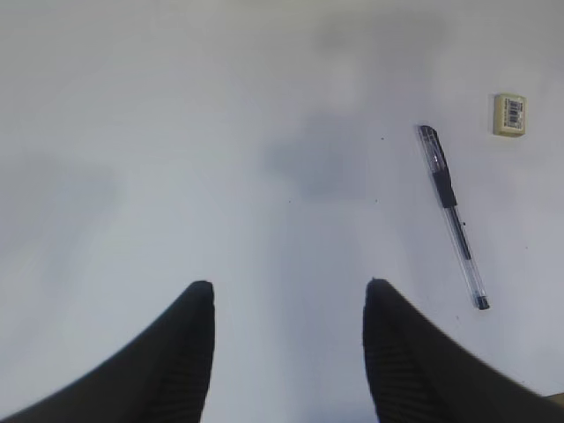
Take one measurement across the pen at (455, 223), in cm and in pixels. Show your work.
Real size ≈ 15.2 cm
Edge pixels: (426, 125), (482, 310)
Size in the image = sqrt((482 - 426)^2 + (310 - 125)^2) = 193 px
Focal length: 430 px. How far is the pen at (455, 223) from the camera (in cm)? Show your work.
Depth = focal length * real size / size in the image = 430 * 15.2 / 193 = 33.9 cm
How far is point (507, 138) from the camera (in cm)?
36.7
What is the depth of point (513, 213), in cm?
36.0
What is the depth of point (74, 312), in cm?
30.0
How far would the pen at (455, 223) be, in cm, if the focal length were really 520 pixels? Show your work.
Depth = focal length * real size / size in the image = 520 * 15.2 / 193 = 41.0 cm
